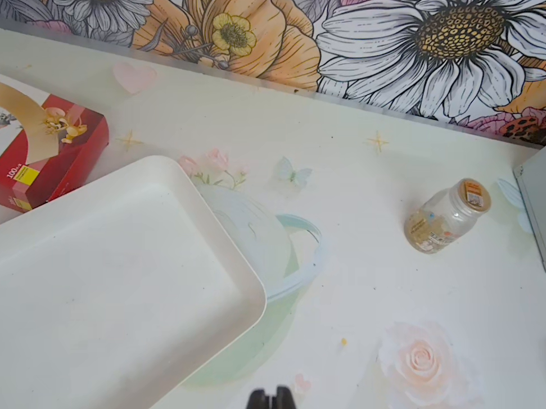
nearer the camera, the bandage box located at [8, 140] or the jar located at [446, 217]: The bandage box
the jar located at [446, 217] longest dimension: 10.3 cm
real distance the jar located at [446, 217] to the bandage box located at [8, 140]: 44.1 cm
